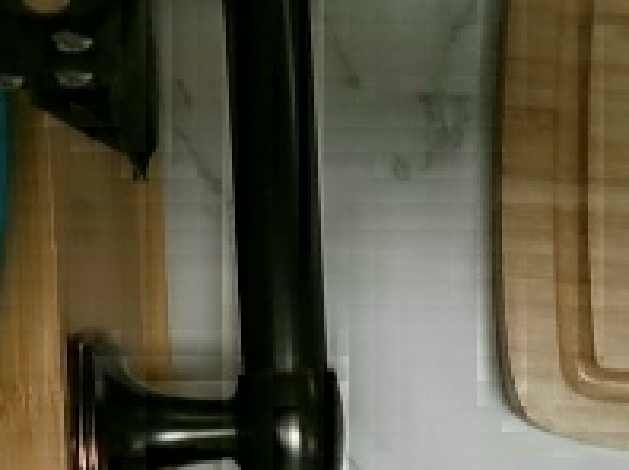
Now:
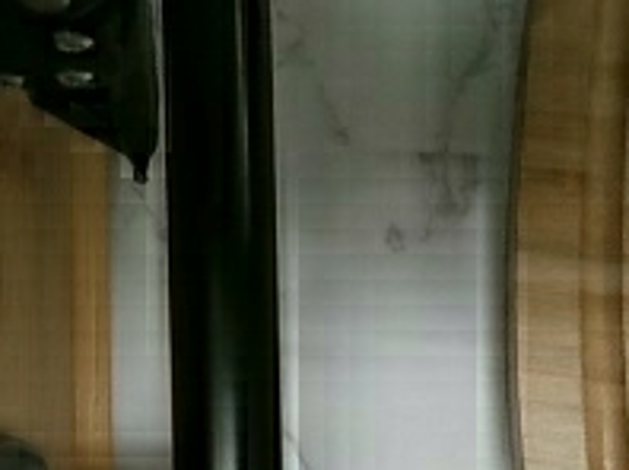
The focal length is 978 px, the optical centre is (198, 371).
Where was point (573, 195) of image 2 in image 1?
[547, 128]
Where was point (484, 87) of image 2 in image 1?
[472, 40]
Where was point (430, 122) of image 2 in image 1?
[427, 70]
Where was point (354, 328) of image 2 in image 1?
[366, 246]
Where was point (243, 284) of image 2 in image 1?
[295, 207]
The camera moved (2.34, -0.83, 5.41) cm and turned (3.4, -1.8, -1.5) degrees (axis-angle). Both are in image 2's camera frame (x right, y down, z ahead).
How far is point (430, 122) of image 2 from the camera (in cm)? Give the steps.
Match in image 1: (427, 70)
Lens distortion: small
Corrected for the turn = (427, 70) rotated by (-3.4, 1.8, 1.5) degrees = (463, 137)
Disparity in x = 463 - 430 = 33 px
Pixels from centre = 463 - 198 = 265 px
Depth = (focal length × move right - pixels from centre × move ahead) / disparity = (978 × 2.34 - 265 × 5.41) / 33 = (2288.52 - 1433.65) / 33 = 854.87 / 33 = 25.9 cm
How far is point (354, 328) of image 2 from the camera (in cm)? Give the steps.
Match in image 1: (366, 246)
Lens distortion: small
Corrected for the turn = (366, 246) rotated by (-3.4, 1.8, 1.5) degrees = (399, 309)
Disparity in x = 399 - 354 = 45 px
Pixels from centre = 399 - 198 = 201 px
Depth = (focal length × move right - pixels from centre × move ahead) / disparity = (978 × 2.34 - 201 × 5.41) / 45 = (2288.52 - 1087.41) / 45 = 1201.11 / 45 = 26.7 cm
